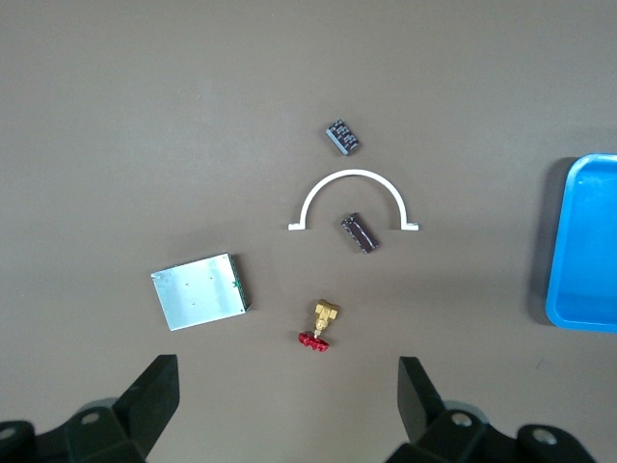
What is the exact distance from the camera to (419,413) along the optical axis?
0.390 feet

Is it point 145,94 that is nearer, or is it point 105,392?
point 145,94

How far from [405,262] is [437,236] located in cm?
6.4

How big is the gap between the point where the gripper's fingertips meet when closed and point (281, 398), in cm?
52.8

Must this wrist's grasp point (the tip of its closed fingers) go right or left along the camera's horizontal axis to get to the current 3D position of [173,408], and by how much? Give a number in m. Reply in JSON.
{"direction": "left", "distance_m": 0.044}

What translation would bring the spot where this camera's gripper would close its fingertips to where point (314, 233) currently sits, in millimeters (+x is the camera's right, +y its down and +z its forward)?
(15, -65, 435)

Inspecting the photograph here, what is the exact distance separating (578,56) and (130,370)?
872mm

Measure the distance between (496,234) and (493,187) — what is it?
7.4 centimetres

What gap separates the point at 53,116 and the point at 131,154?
0.140 m

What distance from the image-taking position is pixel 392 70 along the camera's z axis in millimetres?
556

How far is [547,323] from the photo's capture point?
0.598 m

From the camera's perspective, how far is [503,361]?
611 mm

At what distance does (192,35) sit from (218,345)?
0.499 m

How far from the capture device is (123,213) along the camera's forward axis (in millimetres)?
612

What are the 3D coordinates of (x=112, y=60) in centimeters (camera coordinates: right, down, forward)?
(-31.1, -27.3, 57.8)

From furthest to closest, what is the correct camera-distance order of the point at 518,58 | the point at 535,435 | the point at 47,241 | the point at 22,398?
the point at 22,398
the point at 47,241
the point at 518,58
the point at 535,435

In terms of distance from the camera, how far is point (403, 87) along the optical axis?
55.9 cm

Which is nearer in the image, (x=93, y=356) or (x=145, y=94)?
(x=145, y=94)

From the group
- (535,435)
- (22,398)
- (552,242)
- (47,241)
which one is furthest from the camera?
(22,398)

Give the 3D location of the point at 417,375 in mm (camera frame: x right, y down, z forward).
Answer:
(38, 50, 132)

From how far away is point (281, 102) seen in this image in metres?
0.572

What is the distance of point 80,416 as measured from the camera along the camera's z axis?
0.344 ft

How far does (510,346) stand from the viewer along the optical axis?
60.7cm

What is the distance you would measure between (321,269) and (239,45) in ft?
1.206

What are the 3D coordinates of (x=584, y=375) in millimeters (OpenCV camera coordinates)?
(447, 230, 607)

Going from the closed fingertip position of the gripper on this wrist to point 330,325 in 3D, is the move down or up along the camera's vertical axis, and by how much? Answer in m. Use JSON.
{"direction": "down", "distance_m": 0.087}
